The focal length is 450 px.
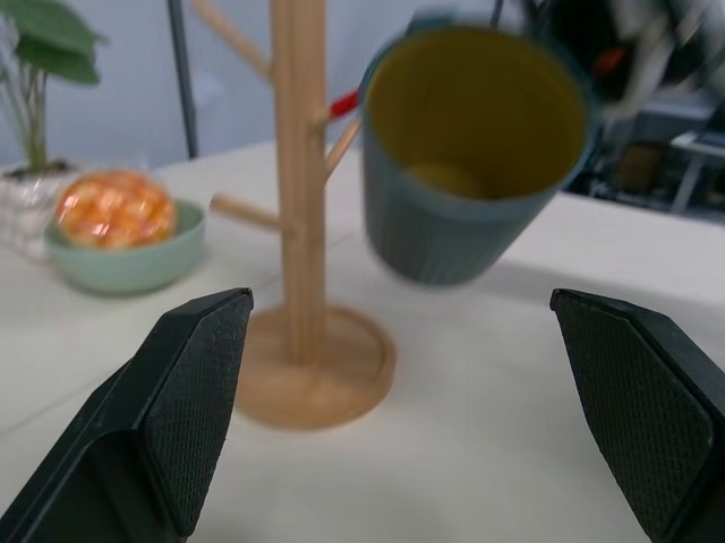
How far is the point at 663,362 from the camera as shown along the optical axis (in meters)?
0.07

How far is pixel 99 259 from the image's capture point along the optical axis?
1.130 feet

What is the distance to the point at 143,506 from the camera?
61 mm

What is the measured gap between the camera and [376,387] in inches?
11.69

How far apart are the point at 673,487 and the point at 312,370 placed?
25.3 cm

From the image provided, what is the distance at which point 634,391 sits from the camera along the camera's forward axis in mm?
72

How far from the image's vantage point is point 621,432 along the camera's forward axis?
0.241 ft

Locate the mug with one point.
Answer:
(476, 147)

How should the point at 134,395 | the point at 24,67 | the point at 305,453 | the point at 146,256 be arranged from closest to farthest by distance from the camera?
1. the point at 134,395
2. the point at 305,453
3. the point at 146,256
4. the point at 24,67

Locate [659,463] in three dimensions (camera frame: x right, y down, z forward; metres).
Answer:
(0.044, 0.028, 0.065)

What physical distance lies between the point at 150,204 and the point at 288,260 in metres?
0.18

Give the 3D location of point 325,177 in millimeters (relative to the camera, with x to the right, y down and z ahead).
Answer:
(-21, -55, 256)

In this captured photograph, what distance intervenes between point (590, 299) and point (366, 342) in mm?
248

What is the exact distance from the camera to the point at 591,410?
0.08m

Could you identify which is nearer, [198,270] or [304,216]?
[304,216]

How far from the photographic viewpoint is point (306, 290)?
0.29 metres

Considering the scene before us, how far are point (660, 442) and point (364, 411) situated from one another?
23.5cm

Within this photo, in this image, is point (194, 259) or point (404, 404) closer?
point (404, 404)
